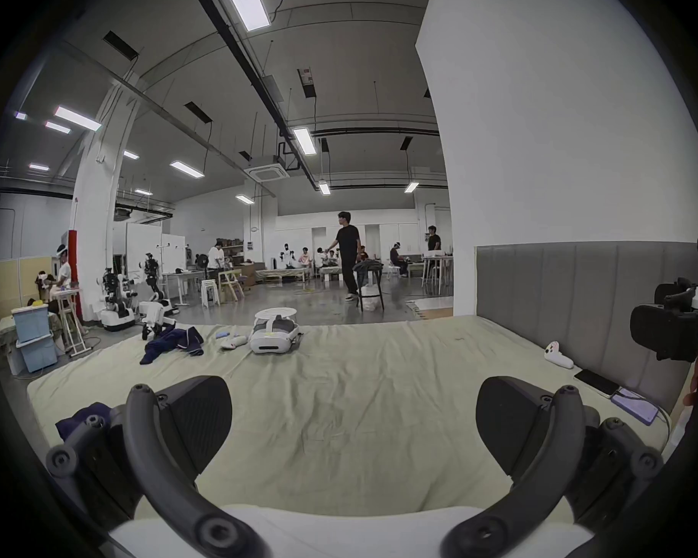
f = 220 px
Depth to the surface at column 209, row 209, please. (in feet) ~25.4 ft.
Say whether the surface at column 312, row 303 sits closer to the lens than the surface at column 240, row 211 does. Yes.
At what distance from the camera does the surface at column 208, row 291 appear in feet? ~13.2 ft.
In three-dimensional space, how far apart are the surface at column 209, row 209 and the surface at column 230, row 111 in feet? ~15.1 ft.
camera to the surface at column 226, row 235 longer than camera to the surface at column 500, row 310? Yes.
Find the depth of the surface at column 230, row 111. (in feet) ~14.2 ft.
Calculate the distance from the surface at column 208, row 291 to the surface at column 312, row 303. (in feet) ~7.6 ft.
